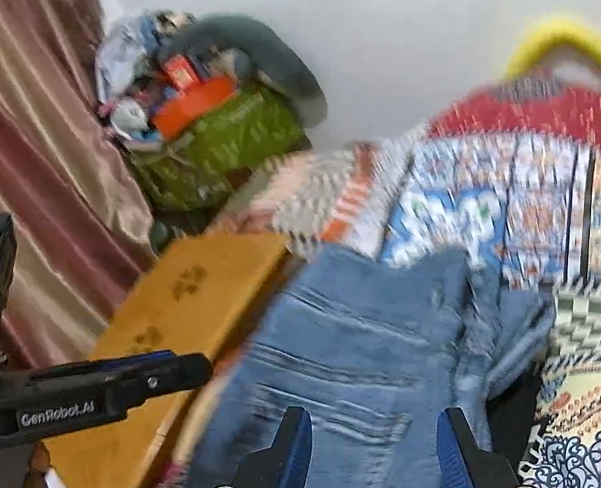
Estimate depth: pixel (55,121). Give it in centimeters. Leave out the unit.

137.6

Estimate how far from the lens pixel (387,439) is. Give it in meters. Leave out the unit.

0.186

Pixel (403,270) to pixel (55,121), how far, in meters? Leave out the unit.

1.622

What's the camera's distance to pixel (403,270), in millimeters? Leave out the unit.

299

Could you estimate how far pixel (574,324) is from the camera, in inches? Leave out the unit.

10.1

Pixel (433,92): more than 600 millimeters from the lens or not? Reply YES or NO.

YES.

